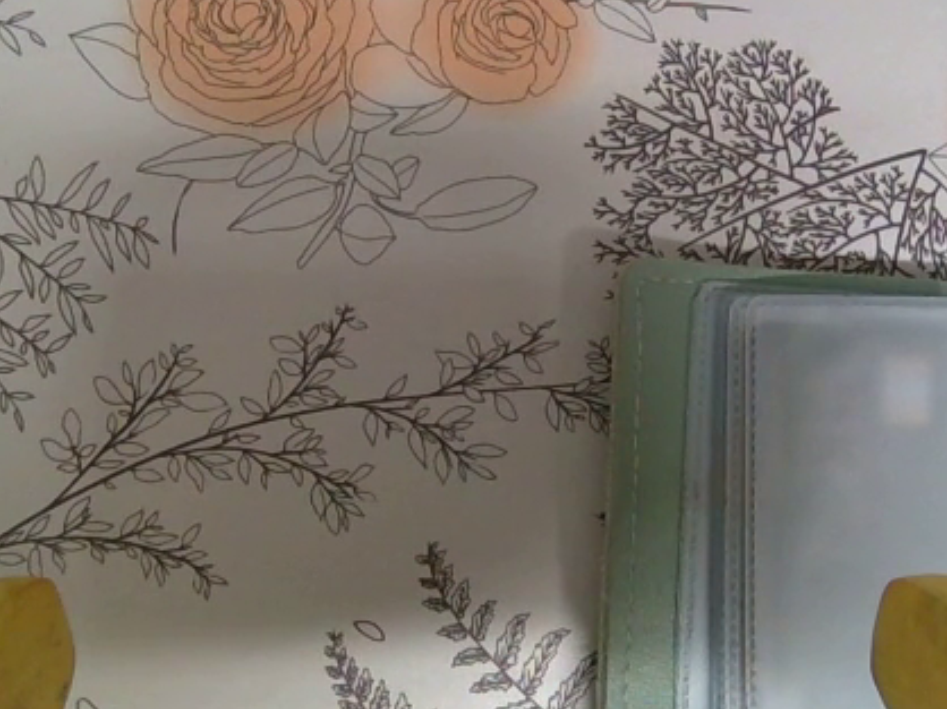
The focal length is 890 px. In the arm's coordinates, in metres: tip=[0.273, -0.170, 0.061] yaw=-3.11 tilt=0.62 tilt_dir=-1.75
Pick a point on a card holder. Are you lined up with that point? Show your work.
Card holder: at (843, 515)
Spot straight below the gripper: (459, 551)
Offset right in the picture ≈ 0.059 m
Offset up in the picture ≈ 0.005 m
Picture right, in the arm's axes = (cos(yaw), sin(yaw)) = (cos(-3.11), sin(-3.11)) = (-1.000, -0.032)
Picture up, in the arm's axes = (-sin(yaw), cos(yaw)) = (0.032, -1.000)
Move = offset right × picture right + offset up × picture up = 0.059 × (-1.000, -0.032) + 0.005 × (0.032, -1.000) = (-0.059, -0.007) m
Goal = tip + move = (0.273, -0.170) + (-0.059, -0.007) = (0.214, -0.177) m
Distance to move = √((-0.059)² + (-0.007)²) = 0.059 m
Lined up (within 0.02 m)? 0.059 ≥ 0.02, so no
